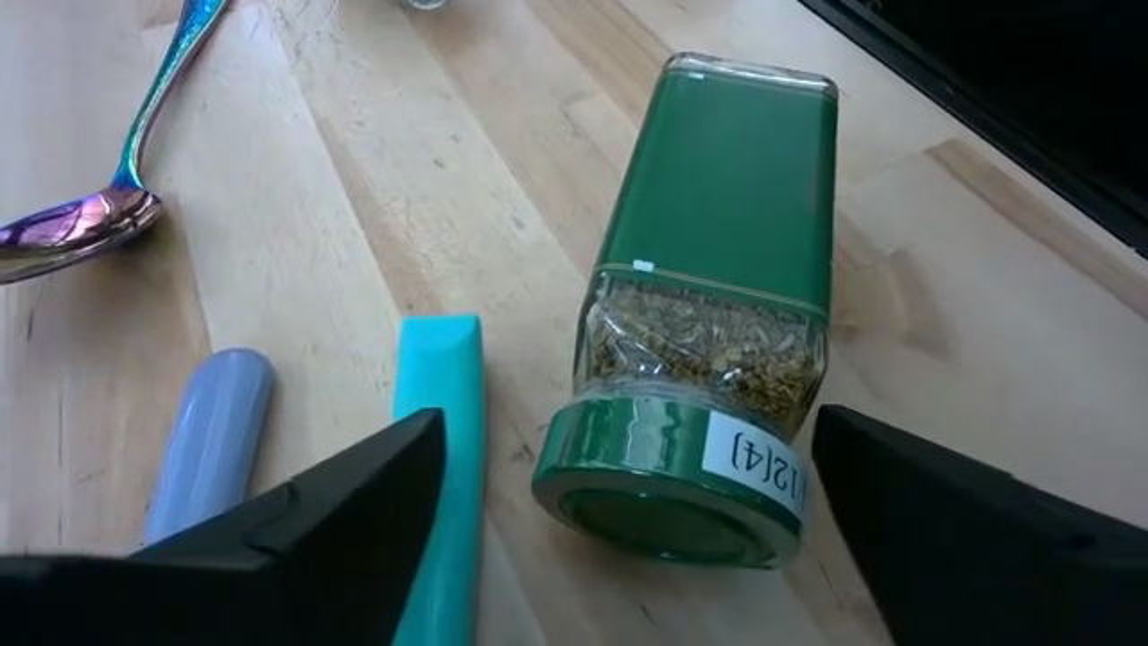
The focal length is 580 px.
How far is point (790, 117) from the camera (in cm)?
12.5
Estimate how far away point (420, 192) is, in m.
0.17
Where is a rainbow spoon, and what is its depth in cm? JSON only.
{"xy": [58, 235], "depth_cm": 14.1}
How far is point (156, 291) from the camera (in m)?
0.15
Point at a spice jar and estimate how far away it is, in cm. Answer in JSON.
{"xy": [671, 472], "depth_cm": 8.1}
